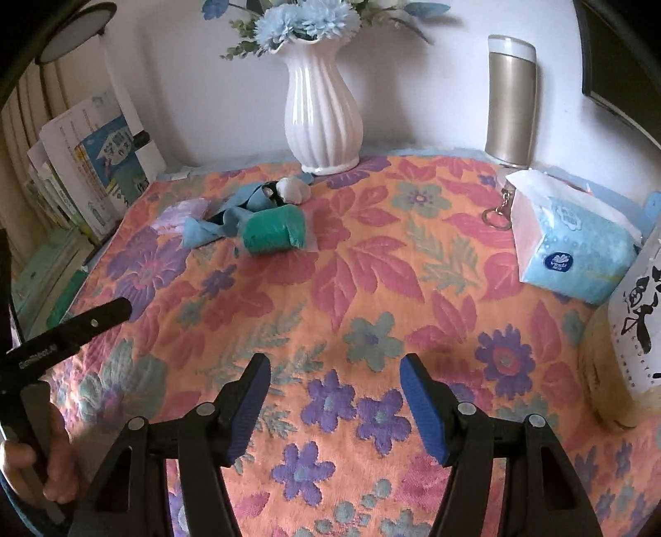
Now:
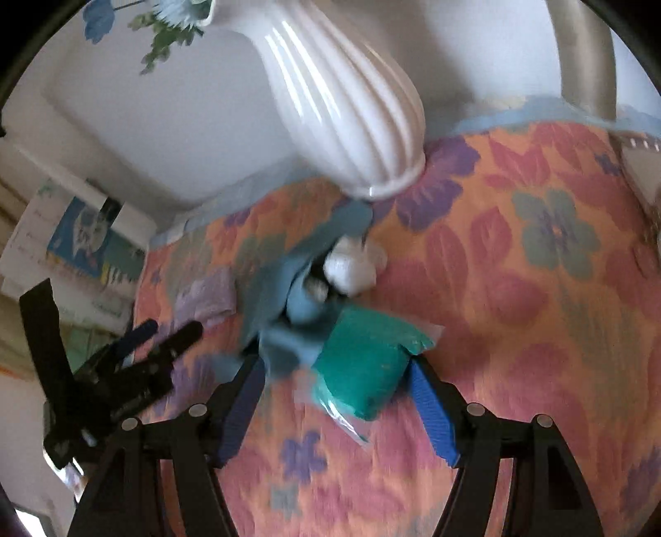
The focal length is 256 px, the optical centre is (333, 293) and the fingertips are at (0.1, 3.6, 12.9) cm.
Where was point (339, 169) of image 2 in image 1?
[304, 151]
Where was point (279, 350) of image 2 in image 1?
[233, 216]
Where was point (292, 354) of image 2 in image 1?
[241, 222]
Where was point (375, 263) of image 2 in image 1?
[302, 194]
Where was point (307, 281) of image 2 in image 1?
[264, 187]
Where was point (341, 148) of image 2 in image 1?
[308, 143]
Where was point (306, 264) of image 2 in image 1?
[267, 182]
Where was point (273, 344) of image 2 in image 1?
[231, 213]
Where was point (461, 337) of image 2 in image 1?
[336, 226]
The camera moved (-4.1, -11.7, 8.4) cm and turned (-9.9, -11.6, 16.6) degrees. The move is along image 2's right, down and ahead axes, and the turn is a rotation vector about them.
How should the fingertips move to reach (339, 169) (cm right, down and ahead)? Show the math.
In image 1: (304, 151)
Lens distortion: too large to triangulate
Depth: about 14.5 cm
Right of the camera: about 0.4 cm
Down from the camera: about -7.7 cm
Offset = (right, down, depth) - fingertips = (0.4, -7.7, 14.5) - (0.1, 3.6, 12.9) = (0.3, -11.3, 1.6) cm
Is that point where the fingertips would close? no
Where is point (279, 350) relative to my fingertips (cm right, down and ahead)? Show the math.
In image 1: (233, 216)
Lens distortion: small
Without the rotation = (233, 216) rotated by (9.9, 11.6, -16.6) degrees = (261, 197)
Parallax in y = 197 - 350 = -153 px
Pixels from centre = 197 - 293 = -96 px
Depth = (focal length * move down - pixels from centre * move ahead) / parallax = (256 * (-11.7) - (-96) * 8.4) / (-153) = (-2995.2 - (-806.4)) / (-153) = -2188.8 / (-153) = 14.3 cm
Right of the camera = (x - centre x) * depth / focal length = (279 - 333) * 14.3 / 256 = -3.0 cm
Down from the camera = (y - centre y) * depth / focal length = (350 - 293) * 14.3 / 256 = 3.2 cm
Offset = (right, down, depth) - fingertips = (-3.0, 3.2, 14.3) - (0.1, 3.6, 12.9) = (-3.1, -0.4, 1.4) cm
Is that point where the fingertips would close? maybe
